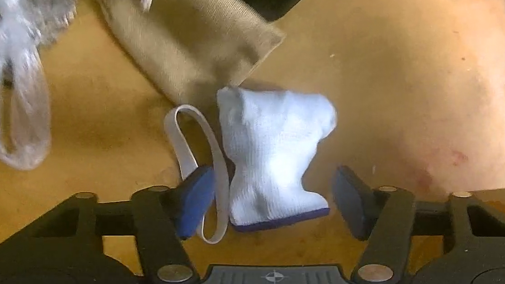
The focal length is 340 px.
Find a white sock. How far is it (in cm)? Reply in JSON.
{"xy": [272, 131], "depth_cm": 18.8}
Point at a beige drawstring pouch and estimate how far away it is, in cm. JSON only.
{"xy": [189, 32], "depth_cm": 19.2}
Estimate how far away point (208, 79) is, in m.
0.213
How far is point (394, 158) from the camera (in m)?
0.274
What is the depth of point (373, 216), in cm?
9.3
